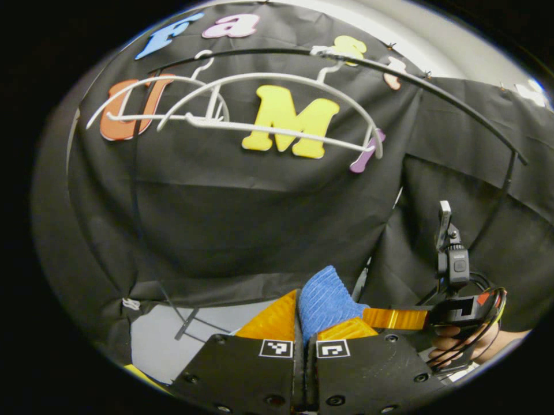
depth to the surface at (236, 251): 799 mm.
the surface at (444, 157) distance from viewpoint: 513 mm.
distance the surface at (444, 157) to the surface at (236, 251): 1045 mm.
